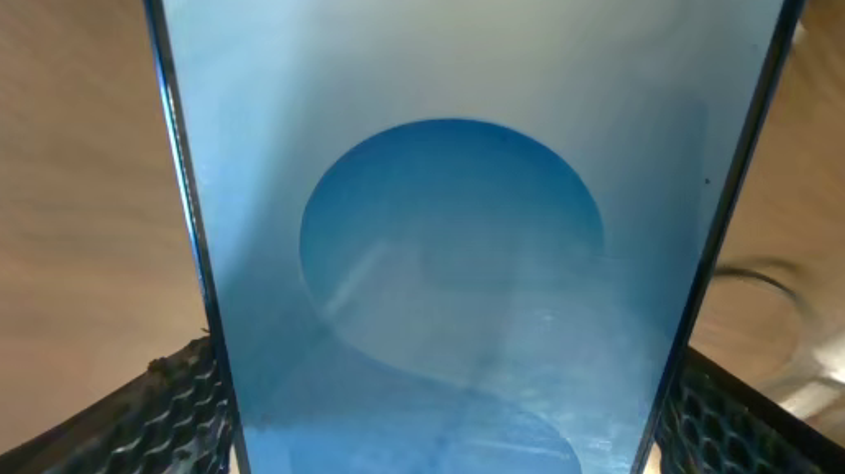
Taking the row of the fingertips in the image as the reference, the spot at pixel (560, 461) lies below it.
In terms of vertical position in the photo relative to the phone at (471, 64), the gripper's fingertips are further down.
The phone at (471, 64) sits 0.057 m from the gripper's fingertips.
